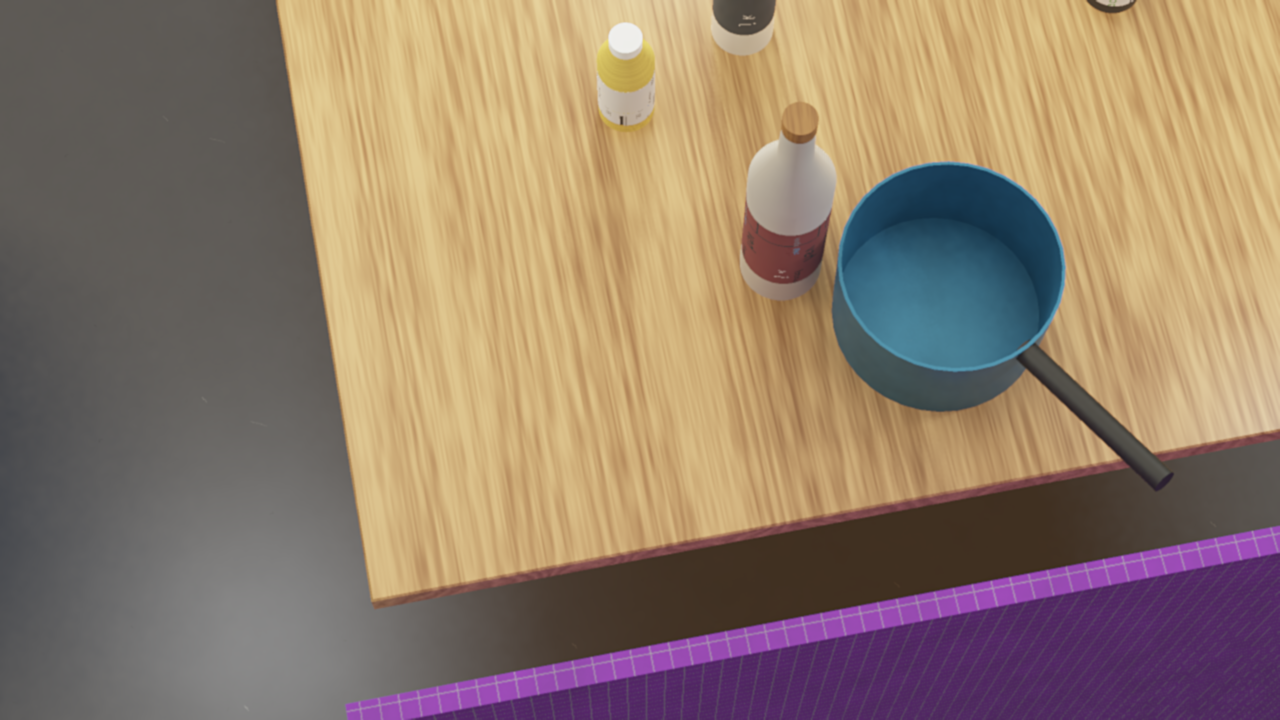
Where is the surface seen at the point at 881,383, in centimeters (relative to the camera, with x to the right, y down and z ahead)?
(21.7, 2.1, 212.4)

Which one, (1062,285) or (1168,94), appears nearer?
(1062,285)

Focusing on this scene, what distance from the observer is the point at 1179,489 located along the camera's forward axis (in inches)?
109.16

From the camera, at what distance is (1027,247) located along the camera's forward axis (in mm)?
2159

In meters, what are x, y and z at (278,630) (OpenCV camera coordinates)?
(-0.416, 0.311, 2.715)

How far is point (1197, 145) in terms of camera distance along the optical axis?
7.340ft

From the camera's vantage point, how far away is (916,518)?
276.1cm

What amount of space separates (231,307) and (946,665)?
1.228 metres

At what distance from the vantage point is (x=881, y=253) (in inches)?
86.40

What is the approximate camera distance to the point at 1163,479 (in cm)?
197.2

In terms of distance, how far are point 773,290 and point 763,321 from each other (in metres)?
0.032

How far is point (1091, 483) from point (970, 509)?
14.7cm

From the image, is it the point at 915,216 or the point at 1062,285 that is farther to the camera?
the point at 915,216

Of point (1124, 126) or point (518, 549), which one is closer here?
point (518, 549)

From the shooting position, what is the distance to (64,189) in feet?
9.550

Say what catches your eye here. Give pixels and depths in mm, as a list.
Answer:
- bottle [787, 209]: 2001 mm

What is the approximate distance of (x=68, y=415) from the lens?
280.7 centimetres

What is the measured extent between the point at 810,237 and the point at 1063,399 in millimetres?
259
